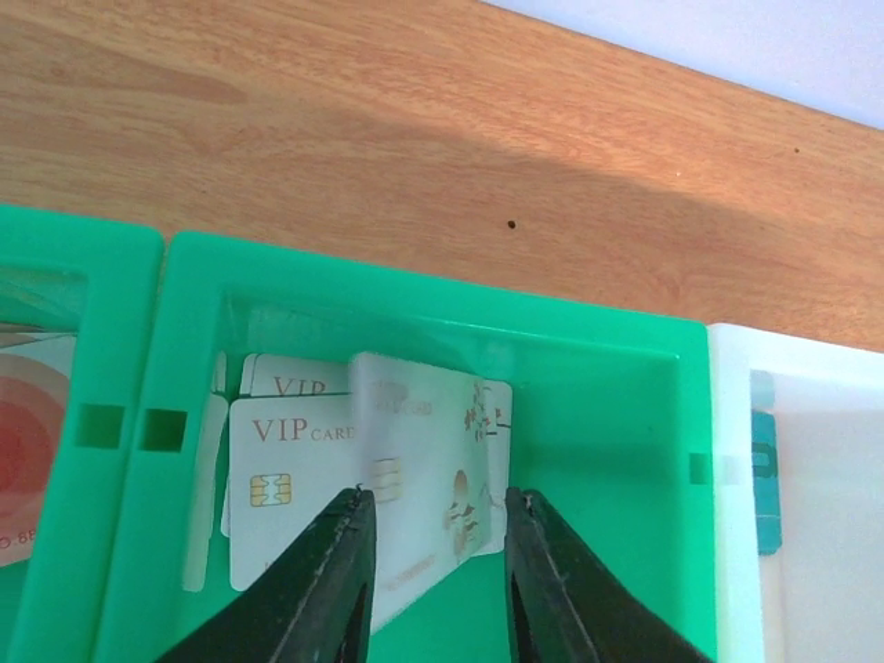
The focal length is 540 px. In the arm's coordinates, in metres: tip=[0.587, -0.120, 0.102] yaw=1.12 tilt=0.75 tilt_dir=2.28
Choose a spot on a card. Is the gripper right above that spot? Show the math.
Card: pixel (293, 445)
Spot straight below the gripper: (350, 487)
Gap right in the picture ≈ -0.019 m
Gap up in the picture ≈ 0.012 m
Picture right, in the arm's axes = (cos(yaw), sin(yaw)) = (cos(1.12), sin(1.12)) = (0.436, 0.900)
Picture up, in the arm's axes = (-sin(yaw), cos(yaw)) = (-0.900, 0.436)
Move = gap right × picture right + gap up × picture up = -0.019 × (0.436, 0.900) + 0.012 × (-0.900, 0.436) = (-0.019, -0.012) m
Target = tip + move = (0.587, -0.120) + (-0.019, -0.012) = (0.568, -0.132) m
Length of the move = √((-0.019)² + (-0.012)²) = 0.022 m
Lined up (within 0.02 m)? 0.022 ≥ 0.02, so no
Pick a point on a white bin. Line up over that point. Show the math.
White bin: pixel (815, 608)
Spot straight below the gripper: (350, 487)
Gap right in the picture ≈ 0.177 m
Gap up in the picture ≈ -0.047 m
Picture right, in the arm's axes = (cos(yaw), sin(yaw)) = (cos(1.12), sin(1.12)) = (0.436, 0.900)
Picture up, in the arm's axes = (-sin(yaw), cos(yaw)) = (-0.900, 0.436)
Move = gap right × picture right + gap up × picture up = 0.177 × (0.436, 0.900) + (-0.047) × (-0.900, 0.436) = (0.119, 0.139) m
Target = tip + move = (0.587, -0.120) + (0.119, 0.139) = (0.706, 0.019) m
Length of the move = √(0.119² + 0.139²) = 0.183 m
Already lined up (within 0.02 m)? 0.183 ≥ 0.02, so no
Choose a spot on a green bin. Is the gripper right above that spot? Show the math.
Green bin: pixel (612, 410)
Spot straight below the gripper: (350, 487)
Gap right in the picture ≈ 0.058 m
Gap up in the picture ≈ 0.023 m
Picture right, in the arm's axes = (cos(yaw), sin(yaw)) = (cos(1.12), sin(1.12)) = (0.436, 0.900)
Picture up, in the arm's axes = (-sin(yaw), cos(yaw)) = (-0.900, 0.436)
Move = gap right × picture right + gap up × picture up = 0.058 × (0.436, 0.900) + 0.023 × (-0.900, 0.436) = (0.005, 0.062) m
Target = tip + move = (0.587, -0.120) + (0.005, 0.062) = (0.592, -0.058) m
Length of the move = √(0.005² + 0.062²) = 0.062 m
Lined up (within 0.02 m)? 0.062 ≥ 0.02, so no
